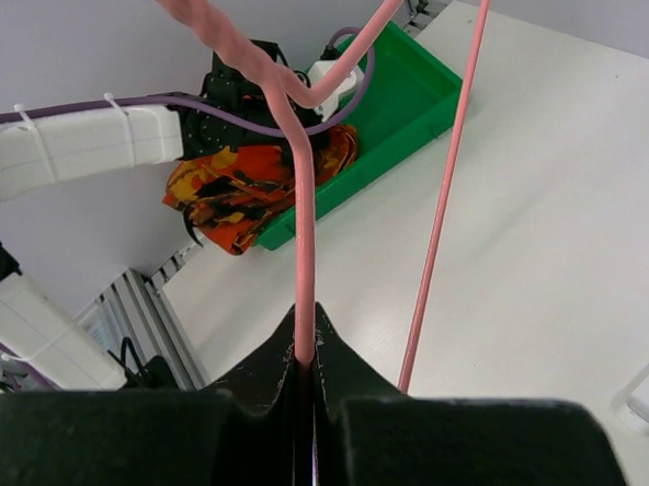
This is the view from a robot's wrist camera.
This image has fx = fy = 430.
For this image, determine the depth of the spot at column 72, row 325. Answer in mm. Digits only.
436
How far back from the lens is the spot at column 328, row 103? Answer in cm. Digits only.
54.6
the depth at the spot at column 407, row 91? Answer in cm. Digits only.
67.7
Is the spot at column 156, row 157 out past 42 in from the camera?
no
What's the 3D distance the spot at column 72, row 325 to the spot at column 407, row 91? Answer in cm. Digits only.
56.2
